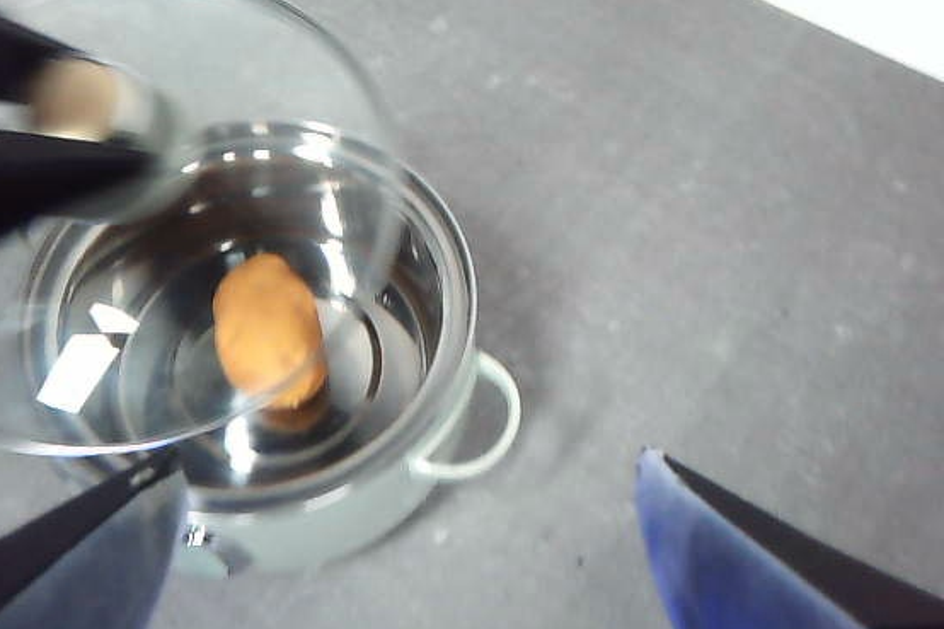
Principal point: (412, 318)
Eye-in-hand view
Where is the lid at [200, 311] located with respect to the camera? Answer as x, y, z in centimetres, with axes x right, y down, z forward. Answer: (-13.5, -0.4, 48.9)
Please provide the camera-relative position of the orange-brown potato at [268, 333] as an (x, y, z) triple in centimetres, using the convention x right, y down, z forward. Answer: (-8.0, 0.8, 42.4)
